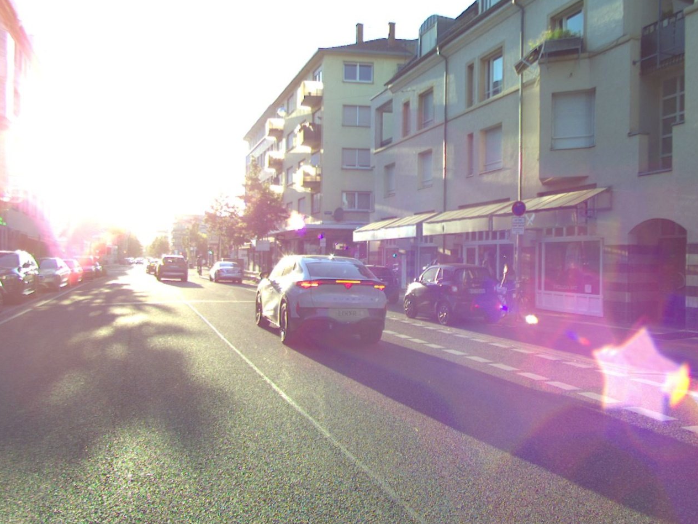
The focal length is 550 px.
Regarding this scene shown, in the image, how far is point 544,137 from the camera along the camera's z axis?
16123mm

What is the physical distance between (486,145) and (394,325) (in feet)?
45.4

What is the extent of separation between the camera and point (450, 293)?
13.8 meters

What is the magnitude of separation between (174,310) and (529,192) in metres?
11.8

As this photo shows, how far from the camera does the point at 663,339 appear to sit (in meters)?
11.7

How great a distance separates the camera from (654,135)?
14973 mm

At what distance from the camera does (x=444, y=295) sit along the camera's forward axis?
14011 mm

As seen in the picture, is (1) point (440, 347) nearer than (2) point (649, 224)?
Yes

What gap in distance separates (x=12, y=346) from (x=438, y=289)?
9.31 meters

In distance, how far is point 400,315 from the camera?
30.5 feet

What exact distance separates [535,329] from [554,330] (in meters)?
0.44

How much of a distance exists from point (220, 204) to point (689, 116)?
52.3 m

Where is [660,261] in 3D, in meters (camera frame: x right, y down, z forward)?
(8.66, -0.01, 14.98)

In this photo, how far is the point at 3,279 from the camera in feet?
59.1

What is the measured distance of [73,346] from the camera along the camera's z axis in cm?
978

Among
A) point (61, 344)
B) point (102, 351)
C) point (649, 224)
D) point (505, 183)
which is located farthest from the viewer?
point (505, 183)

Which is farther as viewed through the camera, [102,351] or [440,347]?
[440,347]

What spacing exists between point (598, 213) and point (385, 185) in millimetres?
15272

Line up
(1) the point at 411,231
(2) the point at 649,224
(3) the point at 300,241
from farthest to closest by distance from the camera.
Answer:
(3) the point at 300,241 → (1) the point at 411,231 → (2) the point at 649,224

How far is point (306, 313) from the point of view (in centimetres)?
882

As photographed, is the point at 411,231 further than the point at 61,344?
Yes

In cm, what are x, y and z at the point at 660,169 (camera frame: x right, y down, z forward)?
(870, -250, 1502)

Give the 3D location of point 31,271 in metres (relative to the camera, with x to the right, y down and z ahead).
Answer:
(-11.94, 0.34, 21.28)
